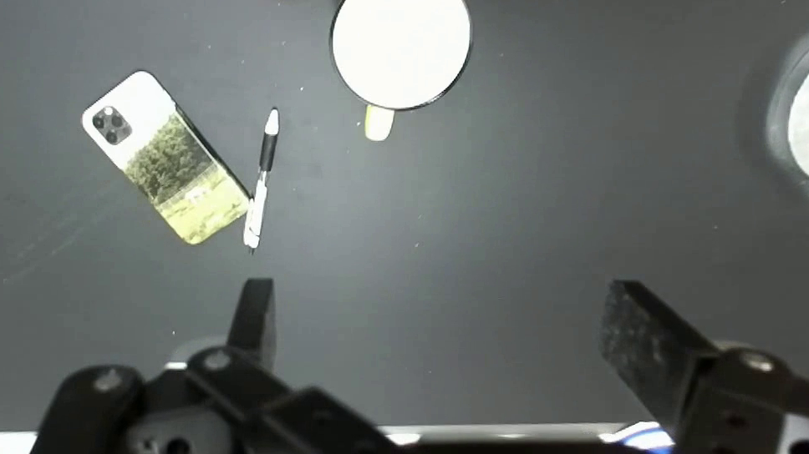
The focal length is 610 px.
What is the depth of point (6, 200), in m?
0.56
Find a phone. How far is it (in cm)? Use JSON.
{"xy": [165, 156], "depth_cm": 52.9}
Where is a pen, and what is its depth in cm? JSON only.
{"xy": [267, 152], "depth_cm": 53.1}
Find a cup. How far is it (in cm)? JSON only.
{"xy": [402, 40], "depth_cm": 41.2}
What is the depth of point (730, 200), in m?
0.56
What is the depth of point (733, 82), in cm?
51.0
